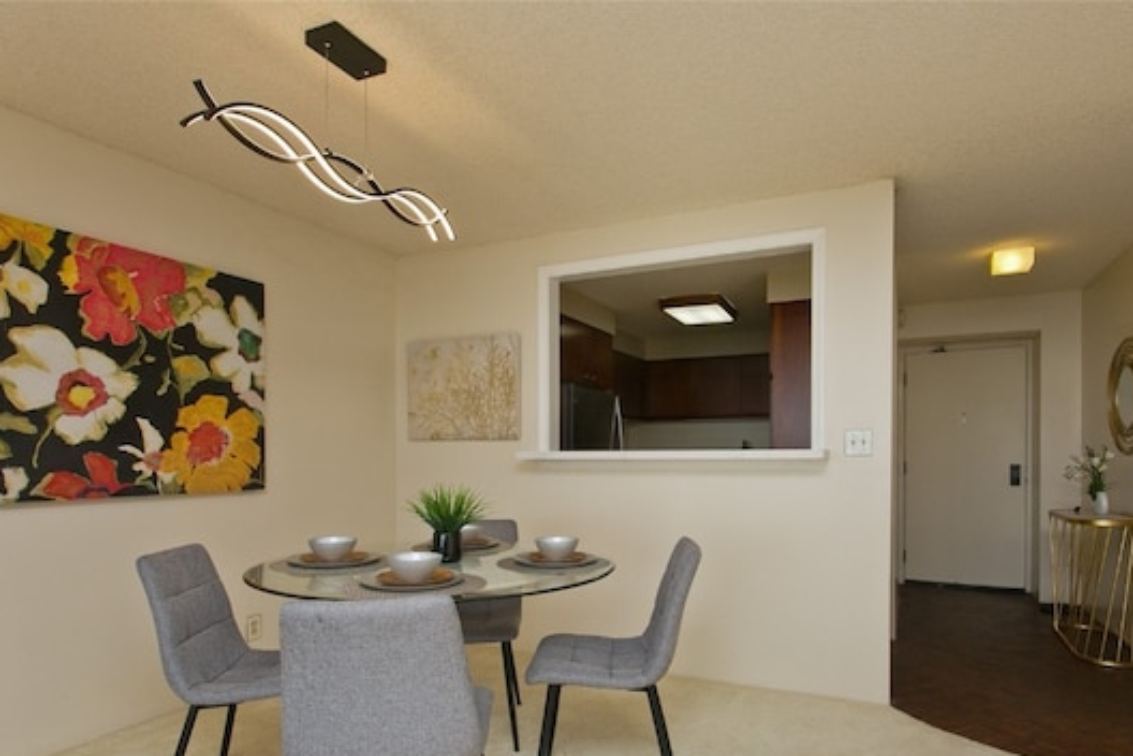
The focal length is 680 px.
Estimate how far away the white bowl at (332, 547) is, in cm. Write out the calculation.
Opposite edges: (309, 548), (356, 546)
Real size ≈ 15.5 cm
Size in the image = √((356 − 309)² + (548 − 546)²) = 47 px
Distance = focal length × real size / size in the image = 680 × 15.5 / 47 = 224.3 cm
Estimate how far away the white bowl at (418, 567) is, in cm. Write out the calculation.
Opposite edges: (388, 563), (441, 563)
Real size ≈ 14.8 cm
Size in the image = 441 − 388 = 53 px
Distance = focal length × real size / size in the image = 680 × 14.8 / 53 = 189.9 cm
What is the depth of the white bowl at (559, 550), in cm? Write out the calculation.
Opposite edges: (535, 543), (578, 543)
Real size ≈ 14.4 cm
Size in the image = 578 − 535 = 43 px
Distance = focal length × real size / size in the image = 680 × 14.4 / 43 = 227.7 cm
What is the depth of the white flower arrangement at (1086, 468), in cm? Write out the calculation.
Opposite edges: (1091, 446), (1091, 498)
Real size ≈ 30.8 cm
Size in the image = 498 − 446 = 52 px
Distance = focal length × real size / size in the image = 680 × 30.8 / 52 = 402.8 cm
